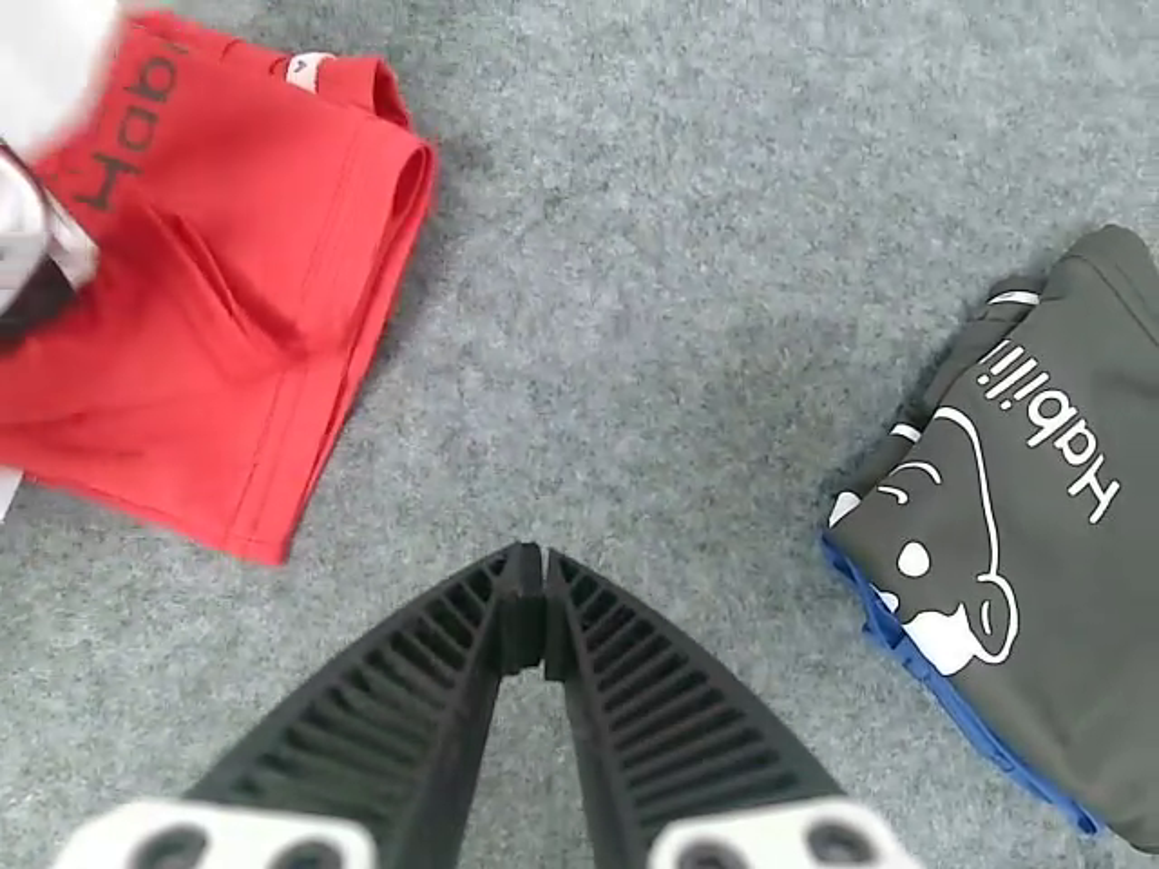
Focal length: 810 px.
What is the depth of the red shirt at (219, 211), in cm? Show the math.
Real span ≈ 14.8 cm
Edge pixels: (110, 504), (279, 53)
Apparent span = √((279 − 110)² + (504 − 53)²) = 482 px
Depth = focal length × real span / apparent span = 810 × 14.8 / 482 = 24.9 cm
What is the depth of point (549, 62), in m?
0.297
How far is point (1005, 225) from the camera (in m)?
0.328
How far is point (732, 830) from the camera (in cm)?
7.4
